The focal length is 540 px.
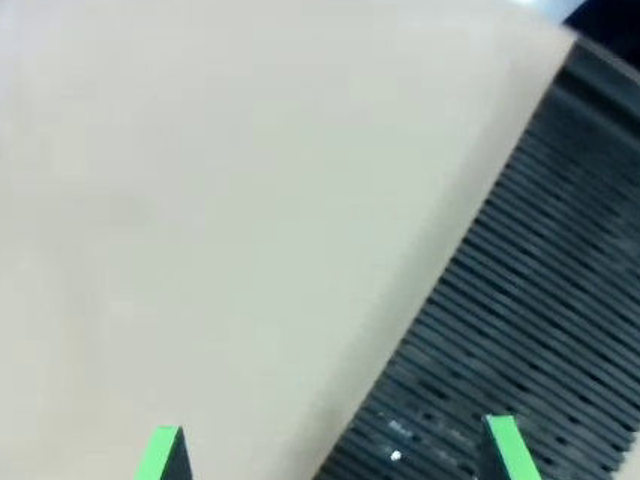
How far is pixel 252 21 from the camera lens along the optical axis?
0.417 metres

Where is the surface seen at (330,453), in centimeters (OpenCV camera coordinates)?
(0.6, 13.2, 31.8)

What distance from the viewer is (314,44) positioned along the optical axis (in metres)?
0.409

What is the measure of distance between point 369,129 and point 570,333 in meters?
0.200

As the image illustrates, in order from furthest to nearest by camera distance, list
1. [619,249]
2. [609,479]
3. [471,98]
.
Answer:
[471,98]
[619,249]
[609,479]

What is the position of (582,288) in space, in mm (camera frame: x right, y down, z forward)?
(176, 30, 333)

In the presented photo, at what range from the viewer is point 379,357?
349 mm

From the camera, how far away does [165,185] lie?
1.264 feet

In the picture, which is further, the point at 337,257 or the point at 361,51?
the point at 361,51

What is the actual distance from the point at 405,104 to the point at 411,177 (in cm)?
5.9

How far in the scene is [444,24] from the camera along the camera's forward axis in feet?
1.342

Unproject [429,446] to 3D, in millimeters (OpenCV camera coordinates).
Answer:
(69, 128, 317)

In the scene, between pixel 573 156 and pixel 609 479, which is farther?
pixel 573 156

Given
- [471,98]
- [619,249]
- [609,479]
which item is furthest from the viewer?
[471,98]

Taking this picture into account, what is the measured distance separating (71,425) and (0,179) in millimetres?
210

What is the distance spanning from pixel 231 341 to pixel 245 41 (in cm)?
23.4

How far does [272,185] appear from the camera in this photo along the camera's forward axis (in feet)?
1.250

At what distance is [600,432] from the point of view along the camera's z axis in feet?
1.010

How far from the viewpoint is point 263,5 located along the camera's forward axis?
1.380 feet

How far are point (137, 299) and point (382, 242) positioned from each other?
17.7cm

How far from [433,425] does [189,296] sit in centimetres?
18.5

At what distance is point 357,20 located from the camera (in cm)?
41.3
